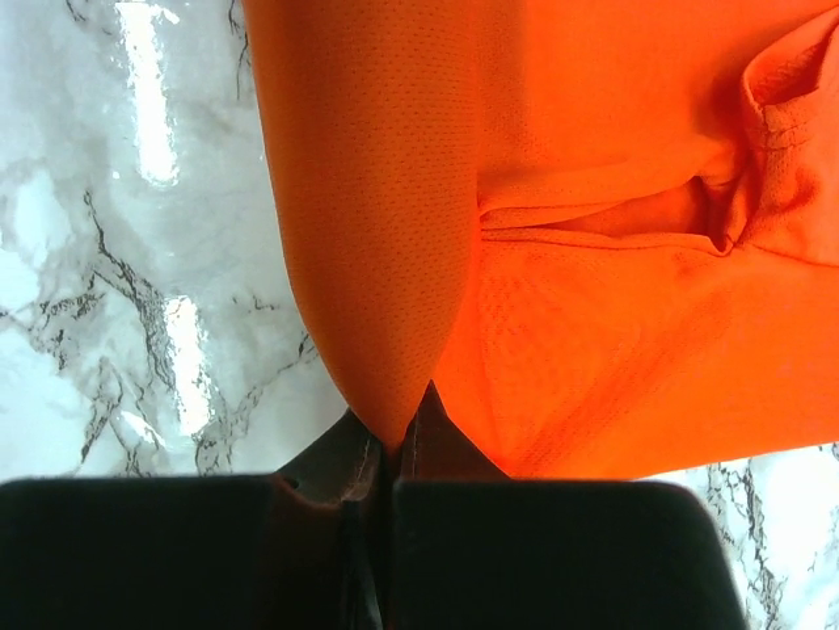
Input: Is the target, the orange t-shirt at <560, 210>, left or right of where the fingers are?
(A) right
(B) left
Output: A
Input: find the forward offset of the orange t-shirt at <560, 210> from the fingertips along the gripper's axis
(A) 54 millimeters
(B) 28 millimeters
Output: A
